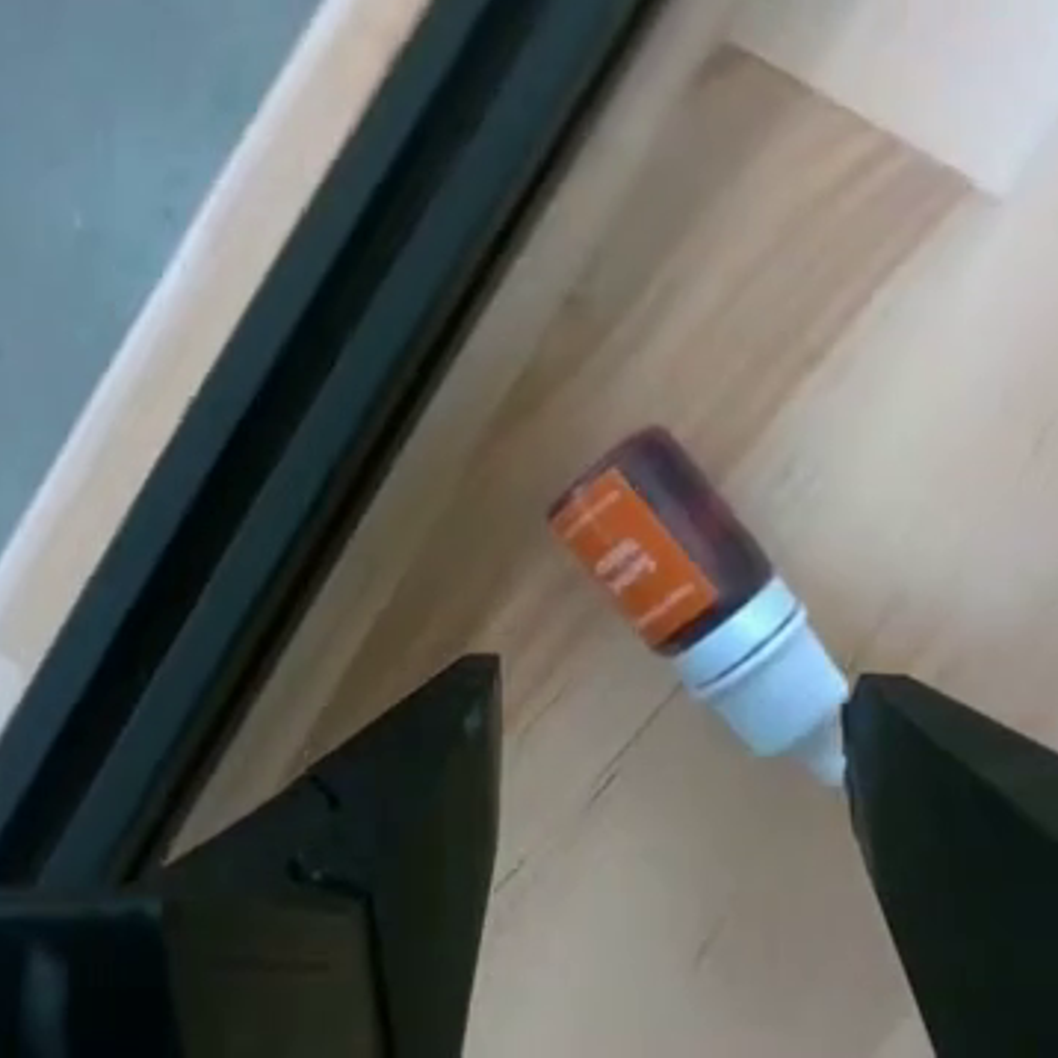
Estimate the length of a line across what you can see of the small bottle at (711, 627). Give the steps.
Real span ≈ 1.6 cm
Endpoints: (674, 658), (776, 574)
Apparent span = √((776 - 674)² + (658 - 574)²) = 132 px
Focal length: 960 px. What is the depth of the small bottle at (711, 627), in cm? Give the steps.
Depth = focal length × real span / apparent span = 960 × 1.6 / 132 = 11.6 cm
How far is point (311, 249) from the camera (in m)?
0.113
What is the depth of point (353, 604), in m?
0.130
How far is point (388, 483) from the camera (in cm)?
13.0
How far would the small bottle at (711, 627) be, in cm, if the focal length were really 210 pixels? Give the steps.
Depth = focal length × real span / apparent span = 210 × 1.6 / 132 = 2.5 cm
